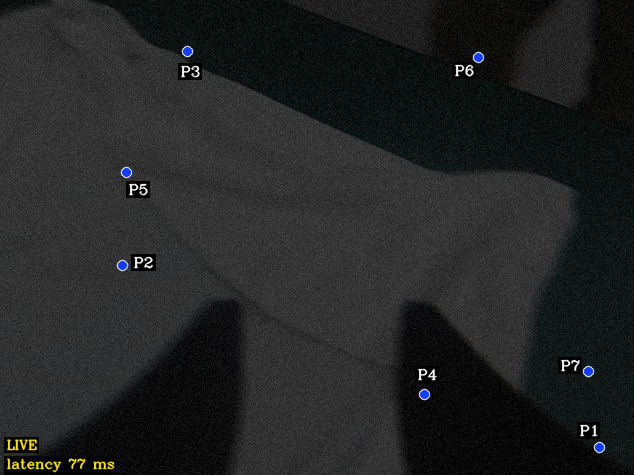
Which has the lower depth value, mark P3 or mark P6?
Mark P3

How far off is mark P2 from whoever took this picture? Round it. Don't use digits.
Fifty-one centimetres

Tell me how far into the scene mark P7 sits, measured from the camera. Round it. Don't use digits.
Forty-seven centimetres

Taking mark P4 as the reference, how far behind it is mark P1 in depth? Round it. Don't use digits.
Thirty-five centimetres

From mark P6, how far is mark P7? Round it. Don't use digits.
Sixty centimetres

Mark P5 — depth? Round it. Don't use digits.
Fifty-four centimetres

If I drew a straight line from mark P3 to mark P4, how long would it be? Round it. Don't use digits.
Fifty-five centimetres

